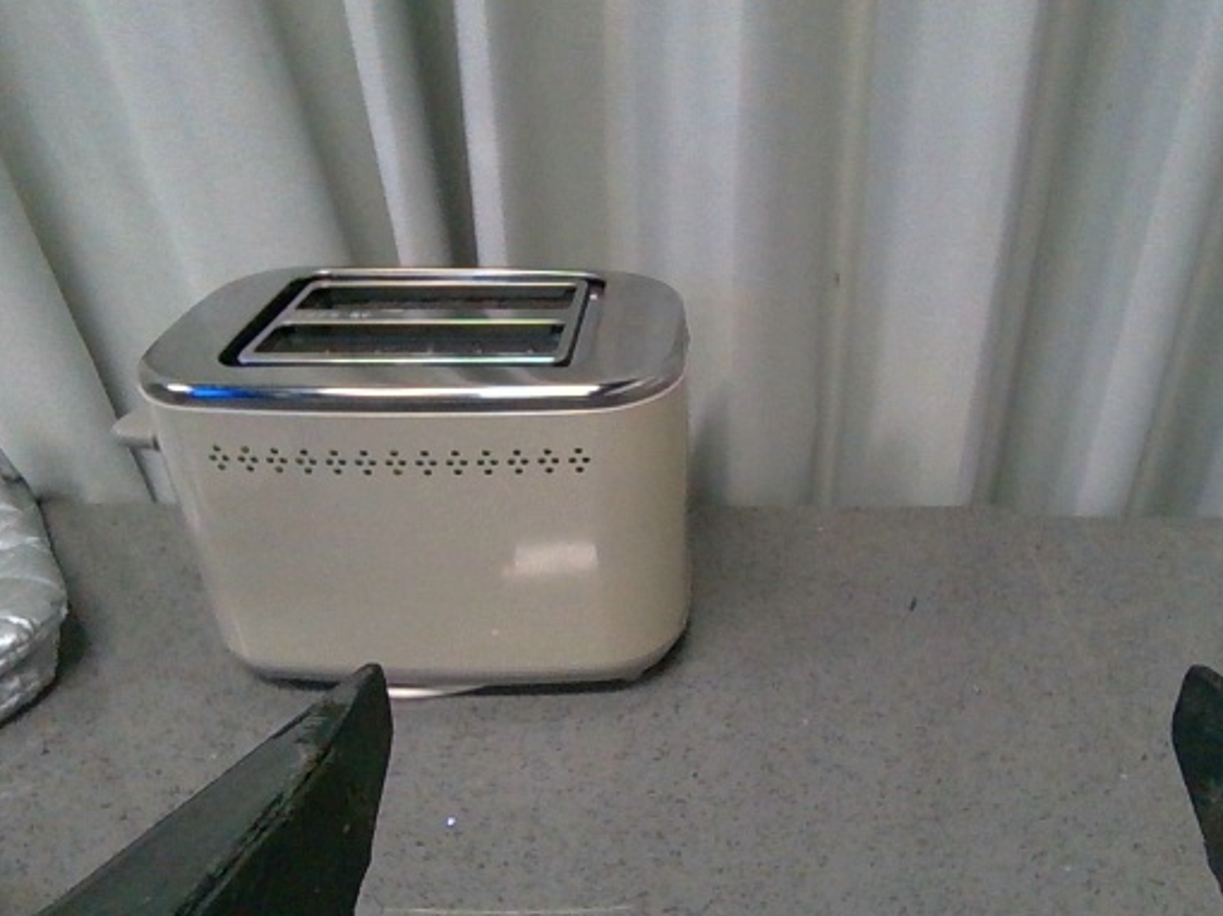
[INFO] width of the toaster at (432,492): 23 cm
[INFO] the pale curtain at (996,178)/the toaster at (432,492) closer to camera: The toaster
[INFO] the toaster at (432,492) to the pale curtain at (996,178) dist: 36 cm
